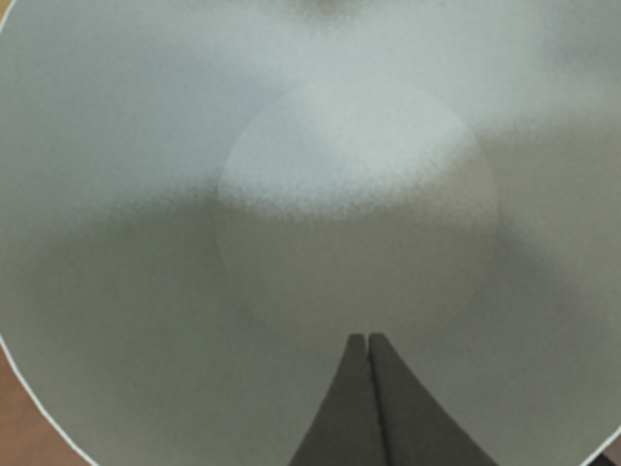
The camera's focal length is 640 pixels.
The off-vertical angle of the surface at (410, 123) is 90 degrees.
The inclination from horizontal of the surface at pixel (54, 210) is 87 degrees.
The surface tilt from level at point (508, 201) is 66 degrees.
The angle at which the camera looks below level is 83 degrees.
